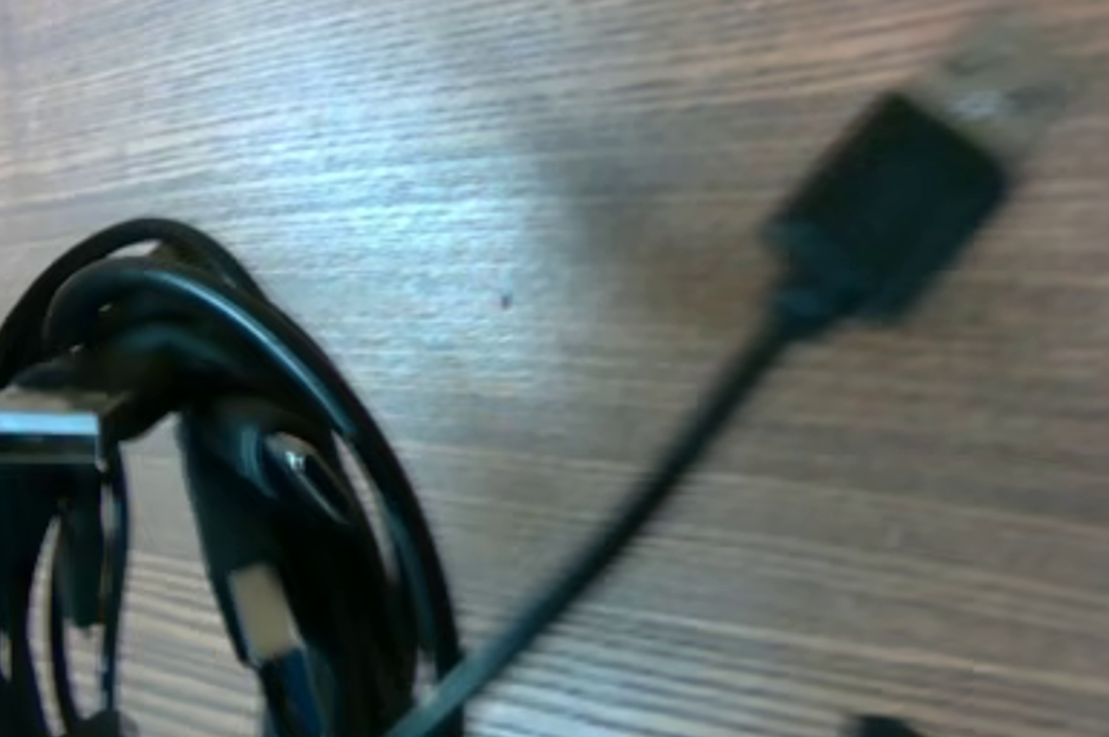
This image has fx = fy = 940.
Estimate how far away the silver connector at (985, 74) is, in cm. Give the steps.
True span ≈ 2.4 cm
Opposite edges: (954, 43), (1041, 131)
Apparent span = sqrt((1041 - 954)^2 + (131 - 43)^2) = 124 px
Distance from the camera = focal length * true span / apparent span = 940 * 2.4 / 124 = 18.2 cm
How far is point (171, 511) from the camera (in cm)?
31.4
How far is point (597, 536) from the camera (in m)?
0.232
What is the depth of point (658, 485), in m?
0.222
